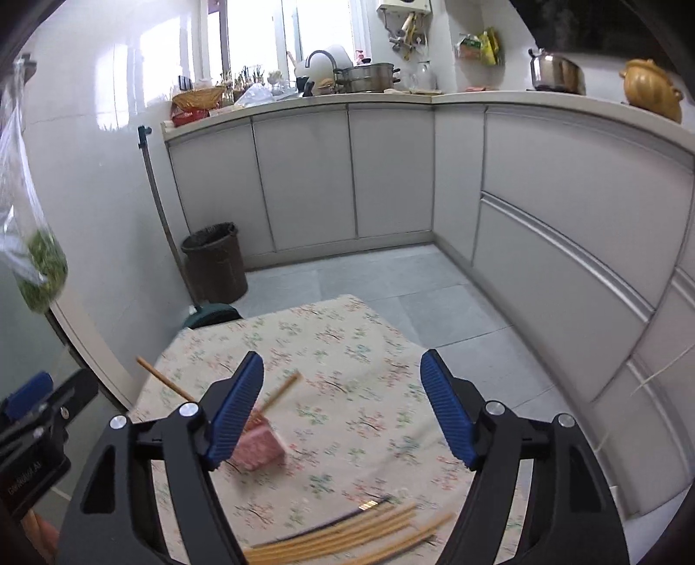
### depth check: the basket near 259,448 vs the spot at pixel 165,412, which is farther
[A] the basket near 259,448
[B] the spot at pixel 165,412
[B] the spot at pixel 165,412

### Estimate the distance that separates the basket near 259,448 and the spot at pixel 403,62.
[A] 15.8 inches
[B] 76.4 inches
[C] 34.8 inches
[B] 76.4 inches

### Camera-to-spot at pixel 439,75 range?
[A] 201.9 inches
[B] 46.1 inches
[C] 96.5 inches
[B] 46.1 inches

### Which of the two, the spot at pixel 125,371 or the spot at pixel 350,276, is further from the camera?
[A] the spot at pixel 125,371
[B] the spot at pixel 350,276
[B] the spot at pixel 350,276

### Of the spot at pixel 119,303 and the spot at pixel 403,62, which sits deeper in the scene?
[A] the spot at pixel 119,303
[B] the spot at pixel 403,62
[B] the spot at pixel 403,62

### Give me the range from the camera to the spot at pixel 302,423.
[A] 14.7 inches
[B] 39.9 inches
[C] 24.3 inches
[D] 8.9 inches
[A] 14.7 inches

